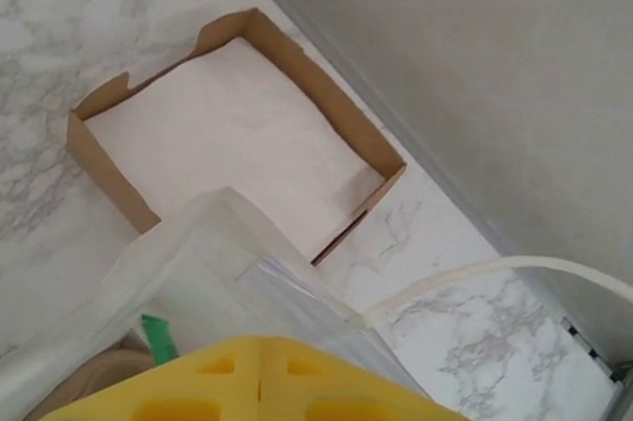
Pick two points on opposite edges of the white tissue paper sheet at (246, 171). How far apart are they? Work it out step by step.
True size ≈ 19.8 cm
Edges: (160, 79), (320, 250)
Size in pixels = √((320 − 160)² + (250 − 79)²) = 234 px
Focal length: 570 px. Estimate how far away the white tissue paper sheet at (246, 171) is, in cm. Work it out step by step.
Distance from the camera = focal length × true size / size in pixels = 570 × 19.8 / 234 = 48.2 cm
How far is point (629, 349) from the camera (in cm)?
59.0
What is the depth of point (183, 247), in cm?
18.7
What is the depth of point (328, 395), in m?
0.072
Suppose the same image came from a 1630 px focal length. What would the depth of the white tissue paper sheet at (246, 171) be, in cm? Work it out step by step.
Distance from the camera = focal length × true size / size in pixels = 1630 × 19.8 / 234 = 137.9 cm
